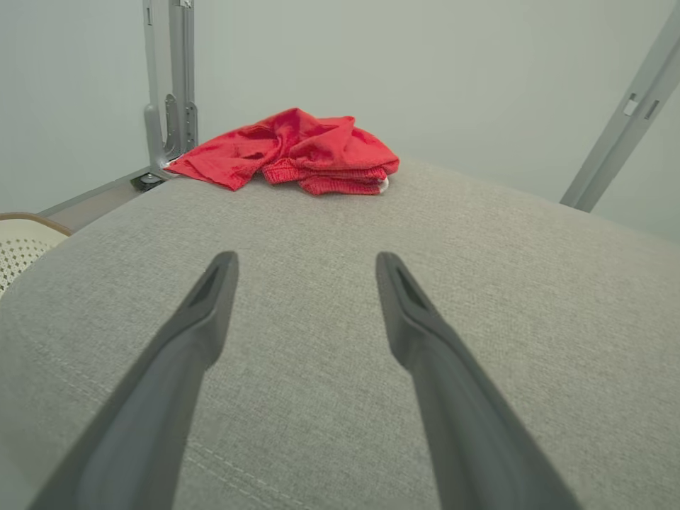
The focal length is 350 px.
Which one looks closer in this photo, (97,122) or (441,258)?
(441,258)

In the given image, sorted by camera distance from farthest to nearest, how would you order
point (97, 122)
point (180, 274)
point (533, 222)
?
1. point (97, 122)
2. point (533, 222)
3. point (180, 274)

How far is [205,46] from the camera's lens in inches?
28.75

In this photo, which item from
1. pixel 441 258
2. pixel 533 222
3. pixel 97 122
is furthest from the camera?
pixel 97 122

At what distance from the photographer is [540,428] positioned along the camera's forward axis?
20.7 centimetres

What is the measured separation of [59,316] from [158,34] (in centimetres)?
76.3

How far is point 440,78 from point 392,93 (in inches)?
3.57

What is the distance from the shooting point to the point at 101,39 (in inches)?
23.43

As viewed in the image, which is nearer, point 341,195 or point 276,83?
point 341,195

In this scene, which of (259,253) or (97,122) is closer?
(259,253)

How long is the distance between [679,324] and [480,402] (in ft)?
1.108

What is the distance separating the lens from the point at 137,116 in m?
0.747

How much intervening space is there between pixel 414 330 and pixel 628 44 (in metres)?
0.746

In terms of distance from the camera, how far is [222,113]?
2.694 ft

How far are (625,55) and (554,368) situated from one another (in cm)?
61.7

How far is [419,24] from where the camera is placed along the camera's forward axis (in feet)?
2.036

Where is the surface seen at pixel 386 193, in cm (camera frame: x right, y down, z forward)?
(5.0, -6.7, 37.9)

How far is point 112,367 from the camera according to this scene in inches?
7.04

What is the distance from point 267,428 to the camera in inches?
6.96

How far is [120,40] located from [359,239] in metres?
0.711

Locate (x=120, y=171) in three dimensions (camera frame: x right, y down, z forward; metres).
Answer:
(-0.531, -0.204, 0.772)

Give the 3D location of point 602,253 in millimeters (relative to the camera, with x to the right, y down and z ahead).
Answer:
(261, -2, 370)

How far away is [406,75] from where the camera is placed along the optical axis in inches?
26.55
